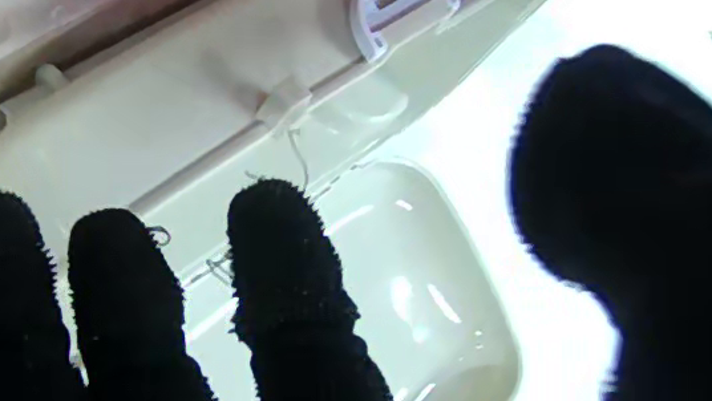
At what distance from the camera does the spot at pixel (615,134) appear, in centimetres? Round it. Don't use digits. Eight centimetres.
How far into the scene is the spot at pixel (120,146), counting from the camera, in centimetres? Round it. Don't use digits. Twenty-two centimetres.
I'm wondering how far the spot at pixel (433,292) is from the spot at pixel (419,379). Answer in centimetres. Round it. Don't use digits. Seven centimetres.
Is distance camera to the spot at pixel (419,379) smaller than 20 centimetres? No.
